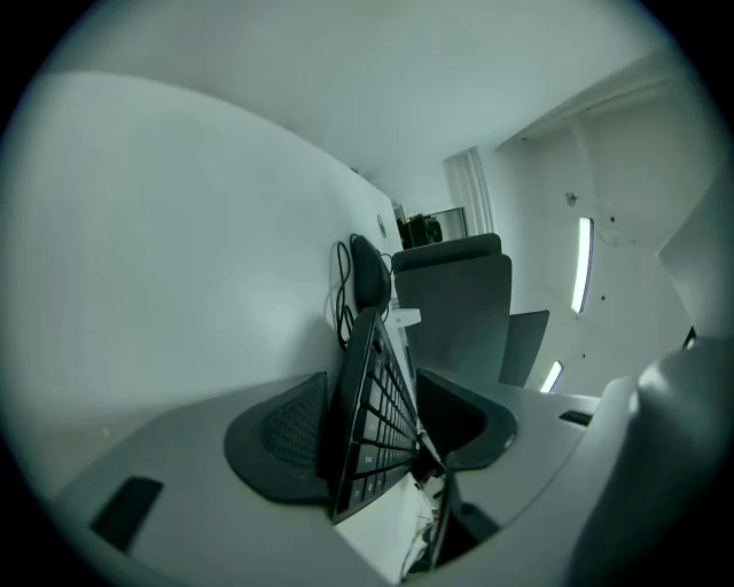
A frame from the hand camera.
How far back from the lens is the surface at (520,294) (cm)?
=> 268
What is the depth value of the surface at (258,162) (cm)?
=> 9
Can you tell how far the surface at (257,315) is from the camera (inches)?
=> 3
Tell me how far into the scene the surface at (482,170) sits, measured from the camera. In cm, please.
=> 202
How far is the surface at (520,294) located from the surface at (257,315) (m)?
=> 3.92
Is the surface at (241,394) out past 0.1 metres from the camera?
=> no
